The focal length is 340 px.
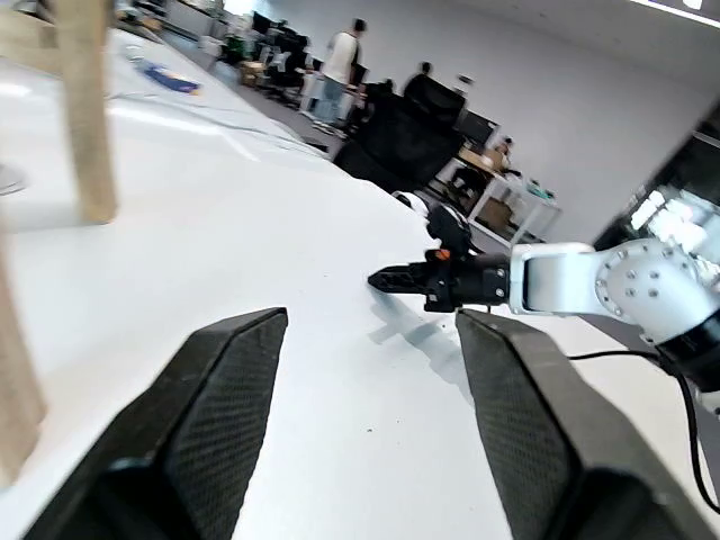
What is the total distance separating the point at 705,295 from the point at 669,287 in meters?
0.022

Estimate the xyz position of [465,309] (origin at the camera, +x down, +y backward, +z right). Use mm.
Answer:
(5, -97, 28)

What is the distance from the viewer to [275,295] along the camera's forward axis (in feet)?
0.947

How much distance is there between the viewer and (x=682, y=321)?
0.767 ft

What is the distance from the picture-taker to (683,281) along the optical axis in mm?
232

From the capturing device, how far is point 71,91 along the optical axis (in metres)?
0.207

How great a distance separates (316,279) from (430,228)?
0.402 feet

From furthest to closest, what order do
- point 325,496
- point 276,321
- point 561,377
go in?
point 325,496
point 276,321
point 561,377

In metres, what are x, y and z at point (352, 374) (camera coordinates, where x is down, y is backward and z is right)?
(0.060, -0.255, -0.011)

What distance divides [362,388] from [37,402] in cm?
17.2

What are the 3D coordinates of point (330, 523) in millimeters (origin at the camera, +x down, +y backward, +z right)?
(111, -165, -18)

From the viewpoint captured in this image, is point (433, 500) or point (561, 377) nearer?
point (561, 377)

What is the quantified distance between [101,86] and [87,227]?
0.328ft

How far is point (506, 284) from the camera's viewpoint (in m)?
0.299

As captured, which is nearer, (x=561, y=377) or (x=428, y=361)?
(x=561, y=377)

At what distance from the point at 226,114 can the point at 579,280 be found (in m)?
0.742

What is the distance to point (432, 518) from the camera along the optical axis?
19.0 centimetres

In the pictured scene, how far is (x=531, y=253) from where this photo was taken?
293 mm

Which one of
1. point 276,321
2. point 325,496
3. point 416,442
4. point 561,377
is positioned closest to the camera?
point 561,377

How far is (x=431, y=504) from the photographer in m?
0.196

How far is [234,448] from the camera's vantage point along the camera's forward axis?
2.68 inches

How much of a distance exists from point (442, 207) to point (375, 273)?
0.333ft

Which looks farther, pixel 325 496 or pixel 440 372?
pixel 440 372
